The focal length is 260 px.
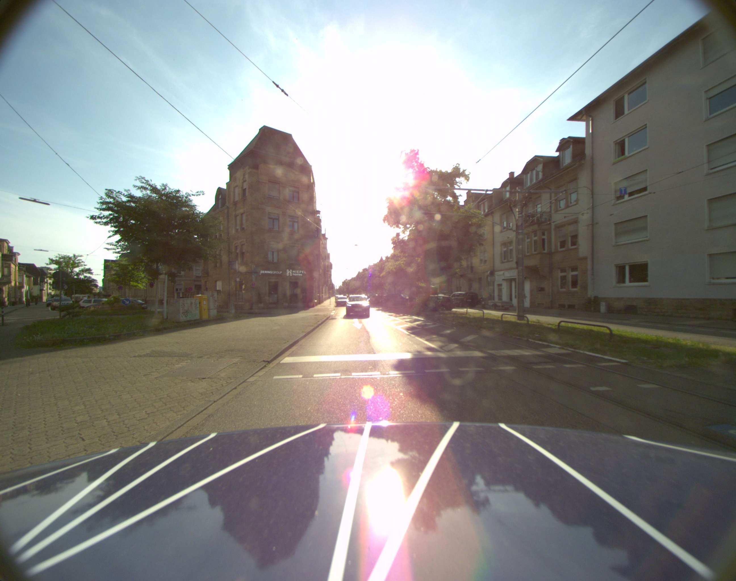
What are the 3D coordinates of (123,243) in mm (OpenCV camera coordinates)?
(-11985, -2411, 12603)

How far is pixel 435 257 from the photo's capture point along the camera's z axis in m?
19.7

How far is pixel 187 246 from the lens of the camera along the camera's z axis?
13246mm

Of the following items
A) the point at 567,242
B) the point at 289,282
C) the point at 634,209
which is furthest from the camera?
the point at 289,282

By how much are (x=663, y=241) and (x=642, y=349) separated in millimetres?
13440

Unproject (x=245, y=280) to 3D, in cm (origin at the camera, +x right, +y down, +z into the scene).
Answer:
(-1336, -140, 2793)

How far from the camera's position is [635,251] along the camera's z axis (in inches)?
665

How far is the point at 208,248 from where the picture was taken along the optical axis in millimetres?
14005

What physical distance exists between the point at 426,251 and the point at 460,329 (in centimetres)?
868

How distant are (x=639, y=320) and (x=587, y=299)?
4.57 m

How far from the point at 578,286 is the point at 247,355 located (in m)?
24.6

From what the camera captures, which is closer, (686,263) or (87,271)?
(686,263)

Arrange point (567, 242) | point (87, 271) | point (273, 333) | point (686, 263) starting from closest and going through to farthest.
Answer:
point (273, 333) < point (686, 263) < point (567, 242) < point (87, 271)

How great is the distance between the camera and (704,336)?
10.1 meters

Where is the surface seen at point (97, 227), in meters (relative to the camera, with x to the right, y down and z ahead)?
(-12.63, -3.08, 11.99)

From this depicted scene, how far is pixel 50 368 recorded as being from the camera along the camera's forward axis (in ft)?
18.0

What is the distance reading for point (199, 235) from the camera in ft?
45.2

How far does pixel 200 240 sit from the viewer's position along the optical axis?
1463cm

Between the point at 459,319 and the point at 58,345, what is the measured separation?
16.1 metres

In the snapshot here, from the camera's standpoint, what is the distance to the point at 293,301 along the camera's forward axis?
99.4 feet

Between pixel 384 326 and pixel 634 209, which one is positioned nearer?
pixel 384 326

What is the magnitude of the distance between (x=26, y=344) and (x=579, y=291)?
99.3 feet
